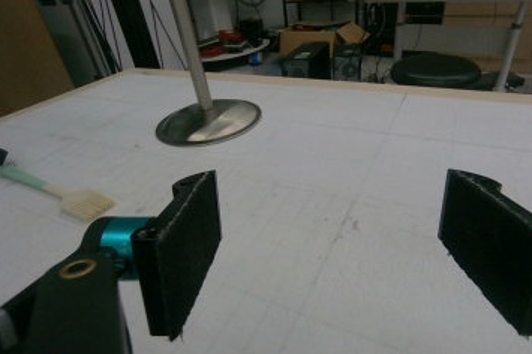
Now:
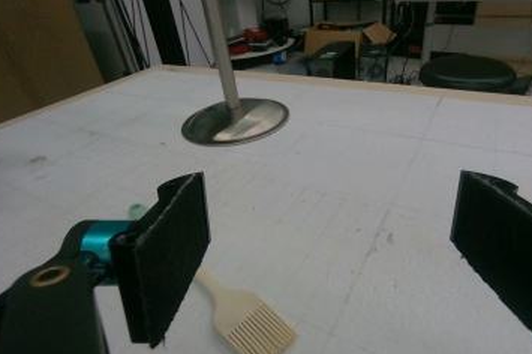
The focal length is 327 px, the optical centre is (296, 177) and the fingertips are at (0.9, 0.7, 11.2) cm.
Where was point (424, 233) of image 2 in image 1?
[387, 219]
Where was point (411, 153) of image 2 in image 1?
[376, 147]
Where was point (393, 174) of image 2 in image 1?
[359, 167]
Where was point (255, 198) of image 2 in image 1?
[229, 195]
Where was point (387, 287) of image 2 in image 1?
[351, 269]
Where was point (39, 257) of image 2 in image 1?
[12, 261]
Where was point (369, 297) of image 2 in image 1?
[335, 279]
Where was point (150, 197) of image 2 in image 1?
[126, 198]
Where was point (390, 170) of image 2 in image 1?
[356, 163]
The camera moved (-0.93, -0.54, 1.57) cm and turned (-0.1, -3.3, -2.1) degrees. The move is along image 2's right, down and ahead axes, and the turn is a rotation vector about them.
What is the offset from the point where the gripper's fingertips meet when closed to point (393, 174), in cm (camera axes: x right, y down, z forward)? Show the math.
Match in image 1: (359, 167)
Lens distortion: small
Corrected for the turn = (359, 167) rotated by (0.1, 3.3, 2.1) degrees = (379, 169)
Shift in x = 379 - 393 = -14 px
Pixels from centre = 379 - 296 = 83 px
Depth = (focal length * move right - pixels from centre * move ahead) / shift = (327 * (-0.93) - 83 * 1.57) / (-14) = (-304.11 - 130.31) / (-14) = -434.42 / (-14) = 31.0 cm
Right of the camera = (x - centre x) * depth / focal length = (393 - 296) * 31.0 / 327 = 9.2 cm
Down from the camera = (y - centre y) * depth / focal length = (174 - 177) * 31.0 / 327 = -0.3 cm
From the fingertips = (right, down, depth) - fingertips = (9.2, -0.3, 31.0) - (0.9, 0.7, 11.2) = (8.3, -1.0, 19.8) cm
If I closed now, would that point be between the fingertips? no
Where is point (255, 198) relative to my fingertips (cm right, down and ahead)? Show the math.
Match in image 1: (229, 195)
Lens distortion: small
Corrected for the turn = (229, 195) rotated by (0.1, 3.3, 2.1) degrees = (248, 192)
Shift in x = 248 - 255 = -7 px, too small to triangulate
Estimated depth ≈ 30.1 cm
Right of the camera = (x - centre x) * depth / focal length = (255 - 296) * 30.1 / 327 = -3.8 cm
Down from the camera = (y - centre y) * depth / focal length = (198 - 177) * 30.1 / 327 = 1.9 cm
From the fingertips = (right, down, depth) - fingertips = (-3.8, 1.9, 30.1) - (0.9, 0.7, 11.2) = (-4.7, 1.2, 18.9) cm
If I closed now, would that point be between the fingertips? no
